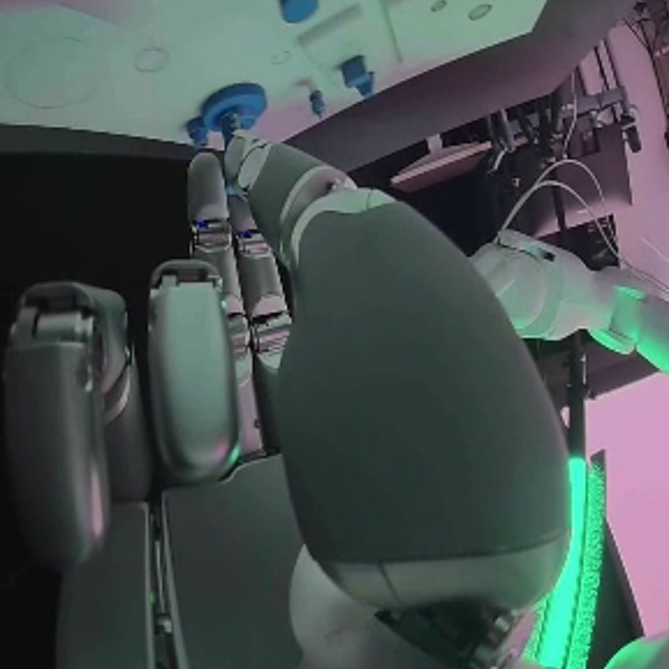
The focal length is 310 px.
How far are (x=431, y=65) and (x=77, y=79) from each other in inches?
13.28

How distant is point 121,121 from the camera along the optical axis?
0.191 meters

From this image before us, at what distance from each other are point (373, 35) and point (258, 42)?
0.313 feet

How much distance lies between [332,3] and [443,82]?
267mm

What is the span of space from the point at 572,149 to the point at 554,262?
54.22 inches

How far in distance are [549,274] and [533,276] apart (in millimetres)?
31

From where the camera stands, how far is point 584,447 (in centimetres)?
58.1

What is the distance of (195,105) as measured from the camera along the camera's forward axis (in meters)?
0.219

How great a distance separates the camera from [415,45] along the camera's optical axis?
0.228m

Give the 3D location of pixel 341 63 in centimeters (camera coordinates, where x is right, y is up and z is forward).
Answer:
(0.8, 18.7, 22.7)

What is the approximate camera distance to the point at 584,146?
1.146 metres

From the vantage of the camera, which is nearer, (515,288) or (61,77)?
(61,77)

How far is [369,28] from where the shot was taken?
0.624ft

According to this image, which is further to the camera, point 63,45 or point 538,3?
point 538,3

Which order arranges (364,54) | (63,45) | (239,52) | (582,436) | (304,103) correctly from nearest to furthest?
(63,45) < (239,52) < (364,54) < (304,103) < (582,436)

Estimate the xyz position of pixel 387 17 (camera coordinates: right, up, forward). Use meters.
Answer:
(0.043, 0.188, 0.181)

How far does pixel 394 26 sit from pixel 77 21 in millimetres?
220

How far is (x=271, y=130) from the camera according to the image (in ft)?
1.105

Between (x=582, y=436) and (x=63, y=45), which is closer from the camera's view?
(x=63, y=45)

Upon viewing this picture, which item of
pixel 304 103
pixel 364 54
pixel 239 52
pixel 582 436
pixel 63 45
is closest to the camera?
pixel 63 45

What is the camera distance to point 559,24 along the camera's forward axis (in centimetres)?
23.7

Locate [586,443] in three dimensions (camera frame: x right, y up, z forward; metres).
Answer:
(0.598, -0.232, 0.603)

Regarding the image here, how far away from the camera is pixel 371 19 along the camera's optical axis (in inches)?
7.12
